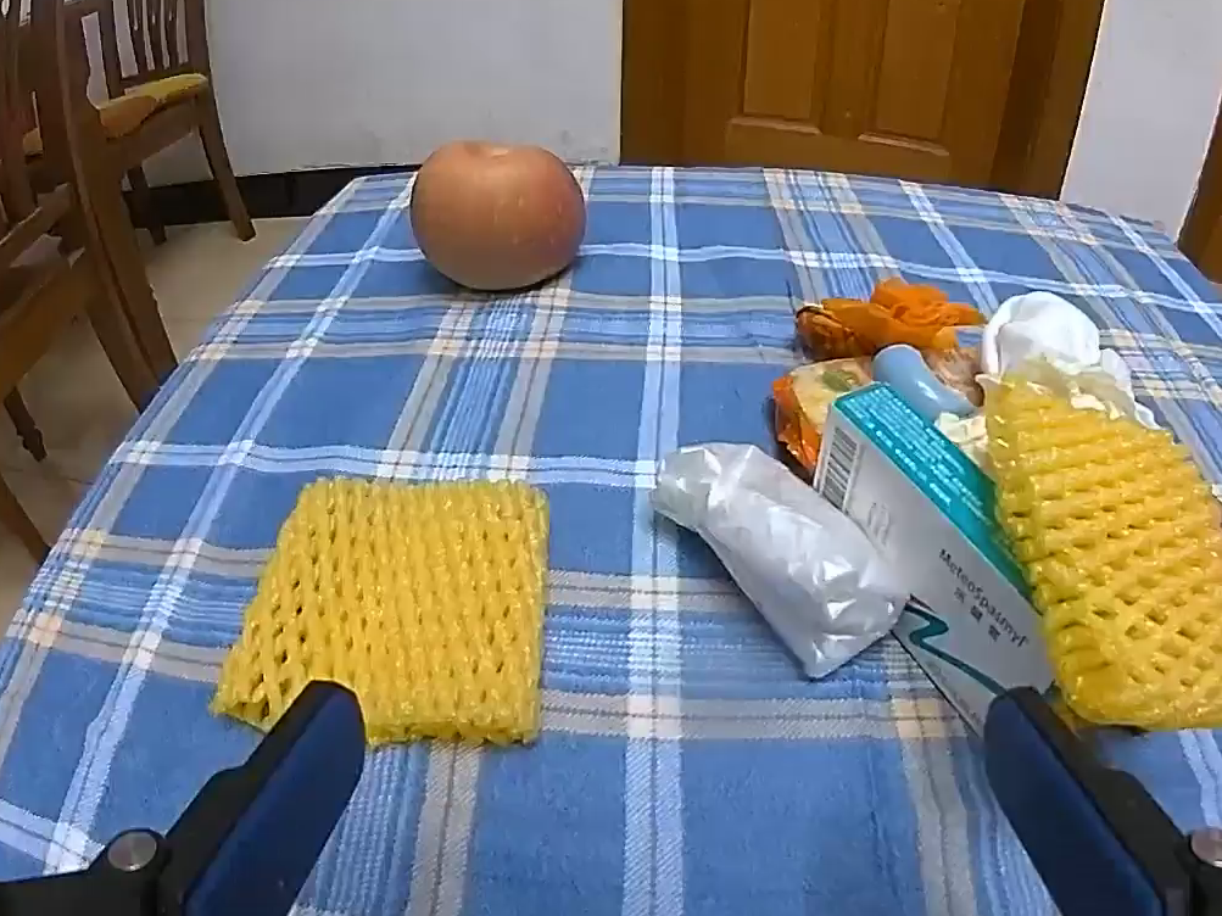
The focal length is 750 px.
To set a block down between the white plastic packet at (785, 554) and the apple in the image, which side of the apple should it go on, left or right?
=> right
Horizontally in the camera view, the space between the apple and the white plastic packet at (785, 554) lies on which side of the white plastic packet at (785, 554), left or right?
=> left
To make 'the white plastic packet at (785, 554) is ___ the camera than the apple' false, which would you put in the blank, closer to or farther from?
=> farther from
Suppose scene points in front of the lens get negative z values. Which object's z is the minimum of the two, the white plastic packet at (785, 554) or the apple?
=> the apple
